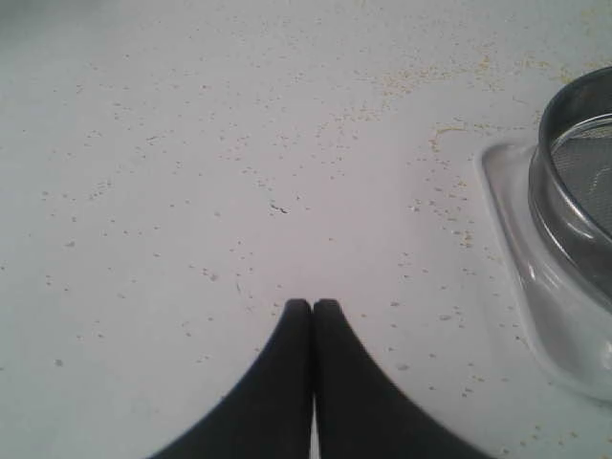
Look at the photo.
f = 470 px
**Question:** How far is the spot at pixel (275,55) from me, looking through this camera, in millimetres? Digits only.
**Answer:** 480

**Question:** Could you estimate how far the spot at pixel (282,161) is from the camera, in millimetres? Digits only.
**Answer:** 360

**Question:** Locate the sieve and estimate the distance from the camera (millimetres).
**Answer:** (563,200), 247 millimetres

